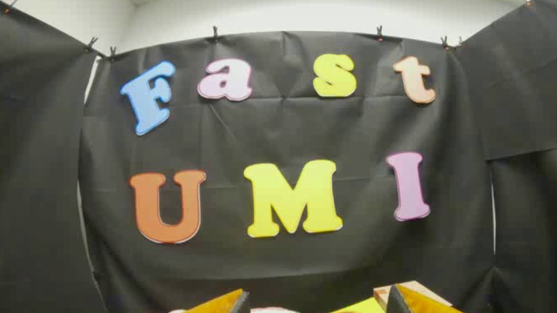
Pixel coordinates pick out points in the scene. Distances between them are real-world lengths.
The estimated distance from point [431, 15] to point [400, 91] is 0.9 m.
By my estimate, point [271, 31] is 1.3 m from the camera.
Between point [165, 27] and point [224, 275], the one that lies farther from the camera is point [165, 27].
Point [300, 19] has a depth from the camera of 1.3 m.
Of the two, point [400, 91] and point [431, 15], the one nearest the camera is point [400, 91].
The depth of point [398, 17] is 1.3 m.
